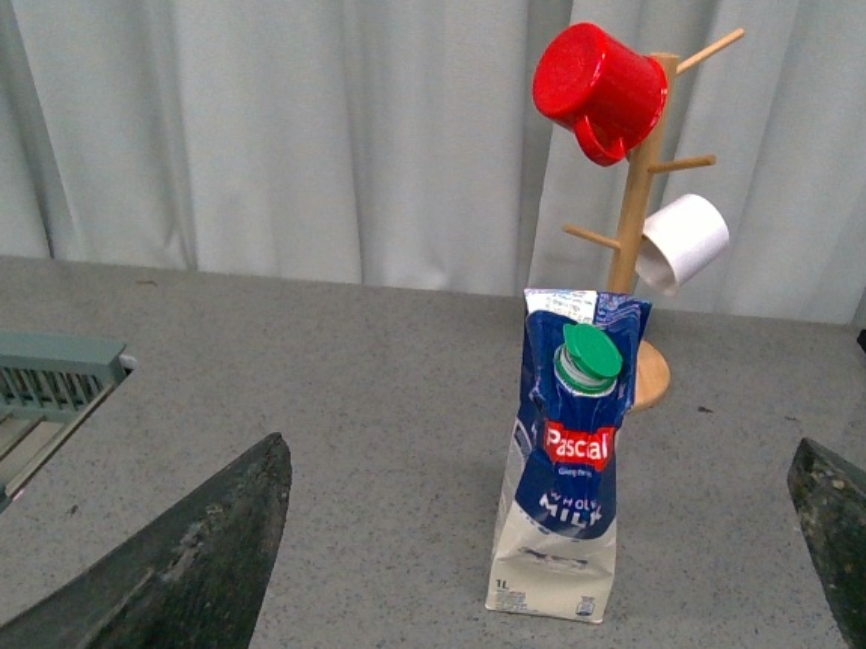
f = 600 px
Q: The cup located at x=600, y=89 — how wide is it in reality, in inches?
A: 3.6 inches.
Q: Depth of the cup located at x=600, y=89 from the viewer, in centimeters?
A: 39.2 centimeters.
